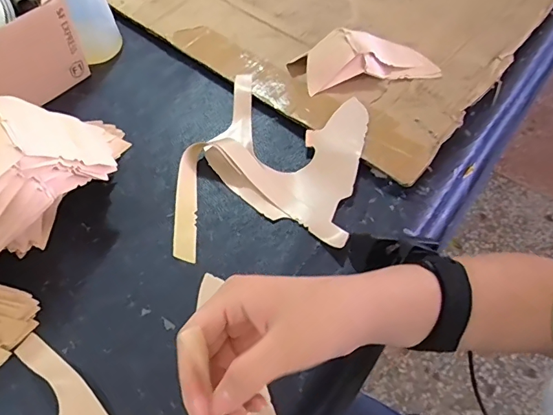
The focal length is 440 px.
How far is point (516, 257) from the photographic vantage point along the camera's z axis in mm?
340

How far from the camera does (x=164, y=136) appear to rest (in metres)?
0.452

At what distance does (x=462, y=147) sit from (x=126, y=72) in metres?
0.379

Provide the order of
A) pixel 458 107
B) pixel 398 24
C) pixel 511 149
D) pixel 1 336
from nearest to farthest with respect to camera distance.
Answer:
1. pixel 1 336
2. pixel 458 107
3. pixel 398 24
4. pixel 511 149

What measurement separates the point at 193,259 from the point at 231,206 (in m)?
0.063

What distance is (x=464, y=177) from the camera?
46.5cm

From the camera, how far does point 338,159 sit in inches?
16.98

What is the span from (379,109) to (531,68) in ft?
0.716

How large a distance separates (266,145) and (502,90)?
0.269 metres

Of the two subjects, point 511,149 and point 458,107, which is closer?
point 458,107

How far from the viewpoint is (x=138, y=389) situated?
1.042 ft

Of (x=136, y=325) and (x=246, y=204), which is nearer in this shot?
(x=136, y=325)

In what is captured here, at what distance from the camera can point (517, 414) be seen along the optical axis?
1067 mm

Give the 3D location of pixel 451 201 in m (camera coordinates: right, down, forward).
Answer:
(0.173, -0.007, 0.450)

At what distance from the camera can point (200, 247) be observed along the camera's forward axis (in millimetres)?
385

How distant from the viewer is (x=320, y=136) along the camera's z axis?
0.444m

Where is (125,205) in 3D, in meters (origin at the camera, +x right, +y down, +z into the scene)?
(-0.141, -0.002, 0.403)

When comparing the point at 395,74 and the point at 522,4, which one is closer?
the point at 395,74

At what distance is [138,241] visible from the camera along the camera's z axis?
38.3cm

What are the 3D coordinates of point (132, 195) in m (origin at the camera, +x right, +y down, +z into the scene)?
(-0.136, -0.011, 0.408)

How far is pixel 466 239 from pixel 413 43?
3.103 feet

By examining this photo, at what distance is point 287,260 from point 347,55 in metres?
0.232

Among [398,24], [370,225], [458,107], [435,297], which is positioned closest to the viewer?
[435,297]
